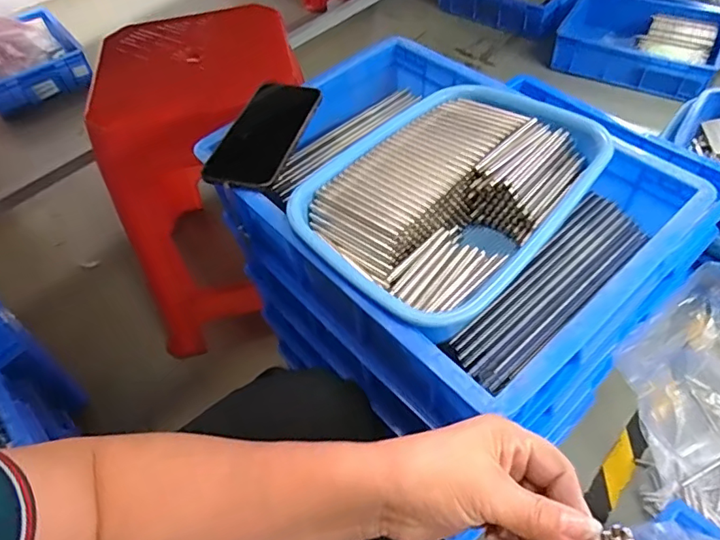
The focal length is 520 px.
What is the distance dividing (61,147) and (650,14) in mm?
1740

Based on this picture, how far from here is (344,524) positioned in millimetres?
308

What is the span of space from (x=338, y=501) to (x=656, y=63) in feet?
4.727

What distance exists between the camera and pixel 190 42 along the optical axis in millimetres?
801

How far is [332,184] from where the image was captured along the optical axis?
1.589 ft

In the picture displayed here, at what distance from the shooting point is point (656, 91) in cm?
134.0

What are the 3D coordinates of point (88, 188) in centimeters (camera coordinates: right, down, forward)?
(-67.5, -20.4, 127.3)

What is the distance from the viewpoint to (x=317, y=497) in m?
0.302

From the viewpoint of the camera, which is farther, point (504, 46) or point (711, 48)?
point (504, 46)

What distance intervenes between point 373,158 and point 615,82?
119.4 centimetres

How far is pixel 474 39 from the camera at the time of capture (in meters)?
1.624

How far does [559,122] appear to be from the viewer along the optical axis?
513mm

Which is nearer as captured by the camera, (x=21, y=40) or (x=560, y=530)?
(x=560, y=530)

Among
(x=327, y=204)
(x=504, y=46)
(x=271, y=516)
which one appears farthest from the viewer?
(x=504, y=46)

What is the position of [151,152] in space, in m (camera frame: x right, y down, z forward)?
(-0.284, -0.161, 0.696)

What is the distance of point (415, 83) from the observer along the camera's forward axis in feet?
2.186

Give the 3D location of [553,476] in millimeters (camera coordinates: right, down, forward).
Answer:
(111, 118, 301)

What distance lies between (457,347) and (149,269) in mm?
599

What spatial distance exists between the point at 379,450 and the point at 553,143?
356 millimetres

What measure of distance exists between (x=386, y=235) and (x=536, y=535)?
0.253 meters

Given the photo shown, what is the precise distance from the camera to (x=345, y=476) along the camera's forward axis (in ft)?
0.975

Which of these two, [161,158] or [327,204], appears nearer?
[327,204]

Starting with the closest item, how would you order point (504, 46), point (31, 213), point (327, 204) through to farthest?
point (327, 204)
point (31, 213)
point (504, 46)
